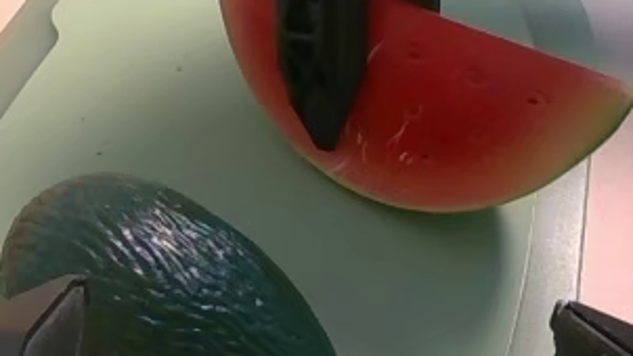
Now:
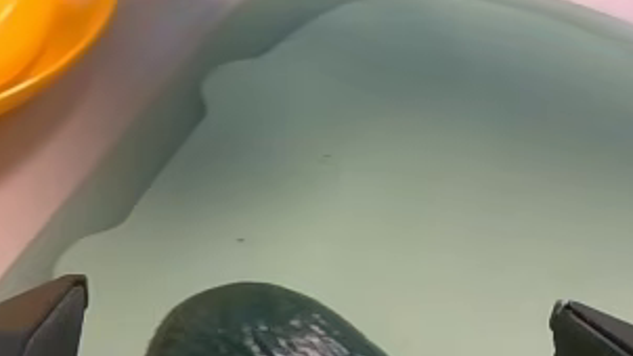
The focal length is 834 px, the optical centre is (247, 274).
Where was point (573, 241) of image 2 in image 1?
hidden
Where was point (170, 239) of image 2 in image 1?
[31, 160]
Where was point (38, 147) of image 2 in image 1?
out of view
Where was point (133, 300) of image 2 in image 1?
out of view
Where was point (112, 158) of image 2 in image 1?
out of view
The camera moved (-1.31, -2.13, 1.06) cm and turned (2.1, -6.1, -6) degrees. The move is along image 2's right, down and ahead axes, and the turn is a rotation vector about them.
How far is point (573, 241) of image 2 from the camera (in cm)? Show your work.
Same point in image 1: hidden, so can't triangulate
Depth by eye ≈ 26.7 cm
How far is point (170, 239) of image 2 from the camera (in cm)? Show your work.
Same point in image 1: (31, 160)
Lens distortion: small
With the camera's turn undone = (31, 160) rotated by (-2.1, 6.1, 6) degrees = (135, 176)
Shift in y = 176 - 239 = -63 px
Pixels from centre = 176 - 274 = -98 px
Depth = (focal length · move down - pixels from centre · move ahead) / shift = (834 · (-2.13) - (-98) · 1.06) / (-63) = (-1776.42 - (-103.88)) / (-63) = -1672.54 / (-63) = 26.5 cm
